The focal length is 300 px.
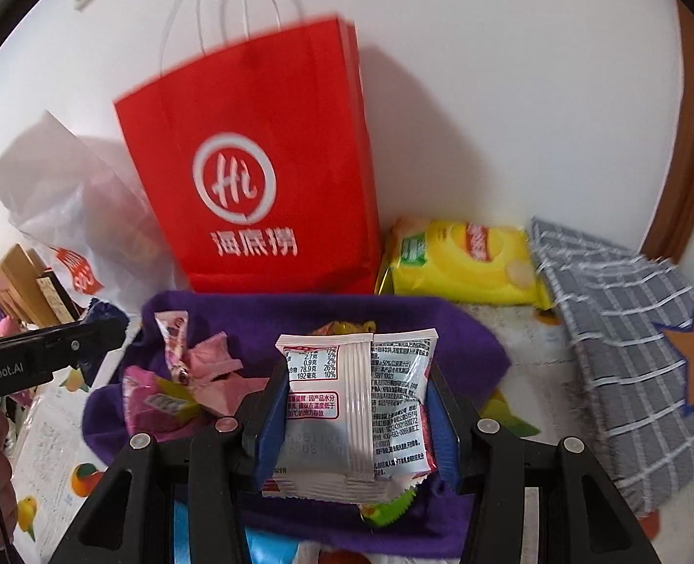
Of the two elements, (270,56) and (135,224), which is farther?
(135,224)

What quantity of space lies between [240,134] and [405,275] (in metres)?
0.197

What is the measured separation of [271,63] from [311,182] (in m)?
0.099

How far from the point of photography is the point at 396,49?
23.0 centimetres

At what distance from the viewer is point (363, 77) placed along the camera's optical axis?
0.840 feet

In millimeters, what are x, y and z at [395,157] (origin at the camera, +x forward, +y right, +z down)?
(313, 53, -139)

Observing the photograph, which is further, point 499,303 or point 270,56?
point 499,303

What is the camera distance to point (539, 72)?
0.695 ft

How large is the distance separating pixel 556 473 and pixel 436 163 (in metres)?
0.320

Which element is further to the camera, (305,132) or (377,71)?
(377,71)

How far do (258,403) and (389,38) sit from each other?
317 millimetres

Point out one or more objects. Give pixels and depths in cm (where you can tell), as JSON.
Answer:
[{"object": "purple towel", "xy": [450, 335], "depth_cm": 23.4}, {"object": "yellow chip bag", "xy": [459, 262], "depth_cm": 28.7}, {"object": "grey checked cloth", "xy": [635, 350]}]

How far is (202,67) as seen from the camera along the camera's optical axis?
167mm

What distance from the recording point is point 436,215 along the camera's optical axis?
0.353 meters

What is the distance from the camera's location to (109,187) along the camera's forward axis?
264 mm

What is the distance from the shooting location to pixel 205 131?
0.206 metres

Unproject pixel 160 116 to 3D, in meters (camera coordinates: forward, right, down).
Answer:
(0.196, -0.163, -0.145)

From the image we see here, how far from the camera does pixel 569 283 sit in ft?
0.747
